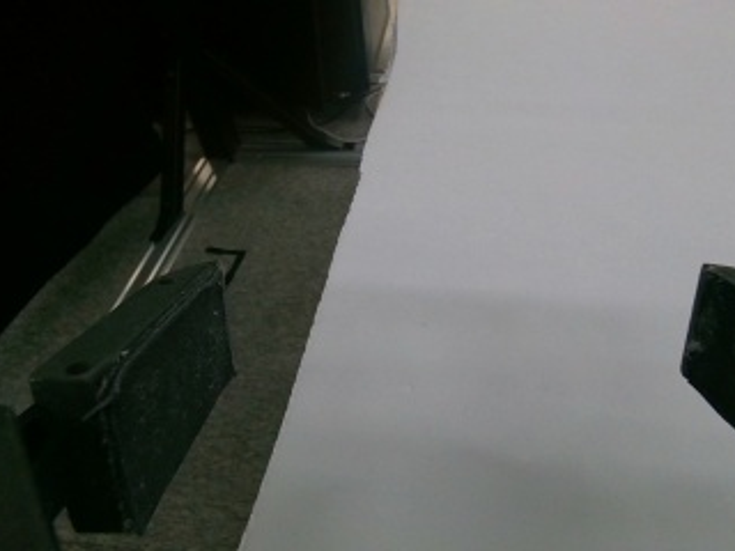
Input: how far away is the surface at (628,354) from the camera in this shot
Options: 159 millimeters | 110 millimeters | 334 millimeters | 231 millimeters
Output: 159 millimeters
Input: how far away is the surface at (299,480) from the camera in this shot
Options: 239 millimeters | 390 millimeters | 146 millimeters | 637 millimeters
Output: 146 millimeters
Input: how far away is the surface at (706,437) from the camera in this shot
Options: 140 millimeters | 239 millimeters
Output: 140 millimeters
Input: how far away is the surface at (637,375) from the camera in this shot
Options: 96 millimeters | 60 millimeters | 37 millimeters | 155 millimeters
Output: 155 millimeters
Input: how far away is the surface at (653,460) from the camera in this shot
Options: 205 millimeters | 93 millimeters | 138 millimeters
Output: 138 millimeters
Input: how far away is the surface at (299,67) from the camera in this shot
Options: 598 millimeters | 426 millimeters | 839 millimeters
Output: 839 millimeters
